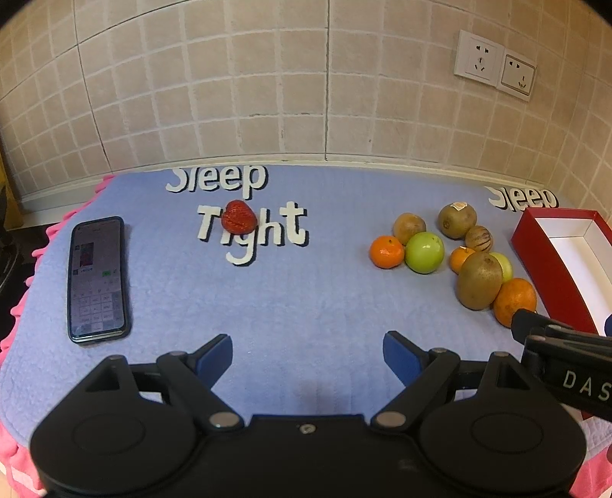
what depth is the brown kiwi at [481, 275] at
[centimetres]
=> The depth is 27 centimetres.
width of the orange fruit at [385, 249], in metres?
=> roughly 0.04 metres
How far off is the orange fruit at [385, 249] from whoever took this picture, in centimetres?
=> 33 centimetres.
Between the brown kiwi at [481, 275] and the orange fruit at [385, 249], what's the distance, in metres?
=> They're about 0.12 metres apart.
